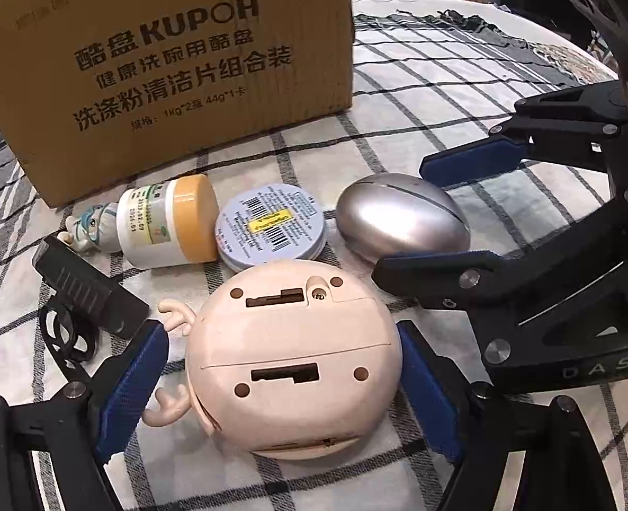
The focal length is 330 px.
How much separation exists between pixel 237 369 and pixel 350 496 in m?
0.064

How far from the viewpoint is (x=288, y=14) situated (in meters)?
0.144

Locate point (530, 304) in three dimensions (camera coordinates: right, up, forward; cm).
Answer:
(6.0, -1.4, 7.5)

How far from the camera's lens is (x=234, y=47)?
0.149m

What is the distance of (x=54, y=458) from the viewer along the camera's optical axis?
0.139ft

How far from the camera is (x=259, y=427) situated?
80 mm

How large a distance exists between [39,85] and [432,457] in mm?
250

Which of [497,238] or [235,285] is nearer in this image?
[235,285]

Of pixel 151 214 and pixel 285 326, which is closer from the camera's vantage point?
pixel 285 326

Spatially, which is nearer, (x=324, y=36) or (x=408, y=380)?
(x=408, y=380)

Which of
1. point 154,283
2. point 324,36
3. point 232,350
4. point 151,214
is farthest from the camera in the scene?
point 324,36

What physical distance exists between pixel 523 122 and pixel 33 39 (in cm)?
24.3

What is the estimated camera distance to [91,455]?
0.048 metres

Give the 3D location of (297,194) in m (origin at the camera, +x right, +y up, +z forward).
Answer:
(-0.007, 0.028, 0.148)

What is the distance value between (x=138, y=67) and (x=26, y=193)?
0.169 metres

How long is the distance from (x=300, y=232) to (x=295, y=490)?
10.2 centimetres

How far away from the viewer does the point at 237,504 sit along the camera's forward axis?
0.089 metres

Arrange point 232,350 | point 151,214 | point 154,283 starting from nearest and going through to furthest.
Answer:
point 232,350 < point 151,214 < point 154,283

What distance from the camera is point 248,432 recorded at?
0.080 m

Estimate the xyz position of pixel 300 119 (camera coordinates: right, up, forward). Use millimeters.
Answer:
(-8, 92, 208)

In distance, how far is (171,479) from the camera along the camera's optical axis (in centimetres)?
9.3

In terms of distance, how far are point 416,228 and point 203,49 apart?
0.141 meters

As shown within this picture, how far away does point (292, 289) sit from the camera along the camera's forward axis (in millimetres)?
105
